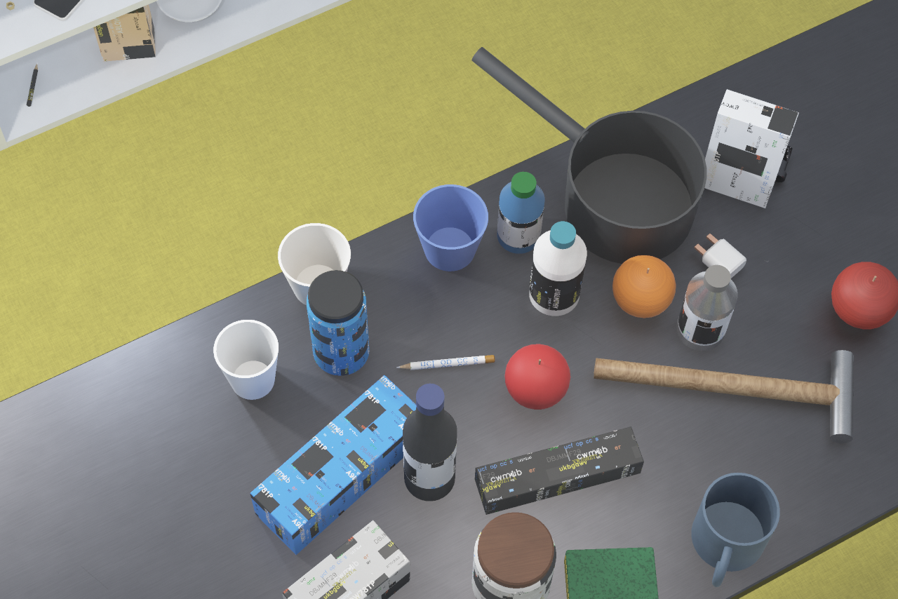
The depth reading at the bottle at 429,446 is 1.84 m.
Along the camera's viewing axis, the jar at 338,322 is 1.92 m out.
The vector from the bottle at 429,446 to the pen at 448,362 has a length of 0.22 m.
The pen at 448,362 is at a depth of 2.04 m.
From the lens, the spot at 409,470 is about 1.92 m away.
